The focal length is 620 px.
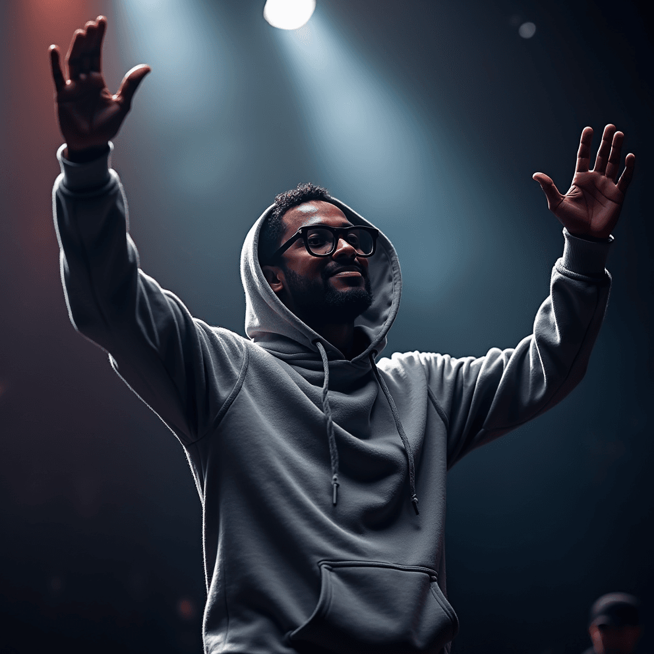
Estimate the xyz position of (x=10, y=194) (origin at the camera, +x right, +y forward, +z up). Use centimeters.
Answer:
(-144, 281, 60)

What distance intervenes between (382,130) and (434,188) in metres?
0.42

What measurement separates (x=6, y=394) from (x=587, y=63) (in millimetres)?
3226

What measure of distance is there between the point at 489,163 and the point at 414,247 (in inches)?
23.3

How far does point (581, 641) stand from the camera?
2.73 metres

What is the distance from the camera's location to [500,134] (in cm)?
317

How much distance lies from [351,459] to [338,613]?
311 mm

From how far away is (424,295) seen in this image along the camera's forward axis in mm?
3058

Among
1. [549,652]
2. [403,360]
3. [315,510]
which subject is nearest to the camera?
[315,510]

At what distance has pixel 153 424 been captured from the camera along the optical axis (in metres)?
2.89

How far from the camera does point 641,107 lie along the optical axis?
311 centimetres

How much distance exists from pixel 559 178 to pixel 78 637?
10.1 ft

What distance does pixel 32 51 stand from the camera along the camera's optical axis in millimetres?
2849

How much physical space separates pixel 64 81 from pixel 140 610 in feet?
7.72

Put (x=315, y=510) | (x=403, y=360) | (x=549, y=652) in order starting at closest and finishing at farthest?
1. (x=315, y=510)
2. (x=403, y=360)
3. (x=549, y=652)

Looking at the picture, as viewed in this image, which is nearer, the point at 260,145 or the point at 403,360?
the point at 403,360

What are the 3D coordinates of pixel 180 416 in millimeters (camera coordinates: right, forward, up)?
(-288, 1217, -177)

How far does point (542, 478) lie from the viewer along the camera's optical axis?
2938 millimetres

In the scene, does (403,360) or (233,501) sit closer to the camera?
(233,501)

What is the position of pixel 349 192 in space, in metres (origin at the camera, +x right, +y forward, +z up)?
(0.11, 3.10, 0.67)

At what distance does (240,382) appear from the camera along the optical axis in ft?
4.23

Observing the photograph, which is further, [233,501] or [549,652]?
[549,652]

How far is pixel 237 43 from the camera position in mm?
3116
